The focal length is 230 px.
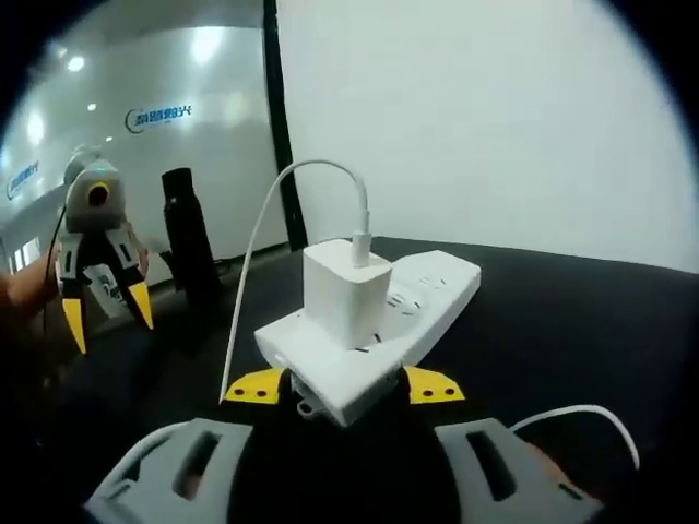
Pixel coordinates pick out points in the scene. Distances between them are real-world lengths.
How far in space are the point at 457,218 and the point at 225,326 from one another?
41.8 centimetres

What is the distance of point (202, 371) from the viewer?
15.0cm

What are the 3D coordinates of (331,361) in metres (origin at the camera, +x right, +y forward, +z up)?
(-0.009, 0.114, -0.053)

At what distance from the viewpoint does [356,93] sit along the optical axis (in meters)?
0.46

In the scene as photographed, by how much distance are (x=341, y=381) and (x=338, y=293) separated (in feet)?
0.14

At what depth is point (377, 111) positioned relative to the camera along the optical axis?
17.57 inches

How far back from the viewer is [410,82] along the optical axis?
0.36 meters

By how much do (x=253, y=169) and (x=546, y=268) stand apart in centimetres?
83.9

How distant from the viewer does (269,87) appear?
2.195ft

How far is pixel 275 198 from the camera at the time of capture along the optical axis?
2.596ft

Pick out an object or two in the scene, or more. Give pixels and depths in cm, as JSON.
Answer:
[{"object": "black post", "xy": [189, 246], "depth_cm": 28.9}, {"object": "strip", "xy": [431, 289], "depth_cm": 17.7}]

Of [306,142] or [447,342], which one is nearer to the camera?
[447,342]

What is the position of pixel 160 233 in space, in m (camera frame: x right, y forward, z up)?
(-0.577, 0.534, 0.090)

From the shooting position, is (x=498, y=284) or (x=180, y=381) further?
(x=498, y=284)

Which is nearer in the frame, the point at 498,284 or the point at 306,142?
the point at 498,284

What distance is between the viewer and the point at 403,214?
1.626 ft

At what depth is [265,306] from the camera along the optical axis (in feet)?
0.88

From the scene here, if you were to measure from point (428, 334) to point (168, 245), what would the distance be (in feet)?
2.47
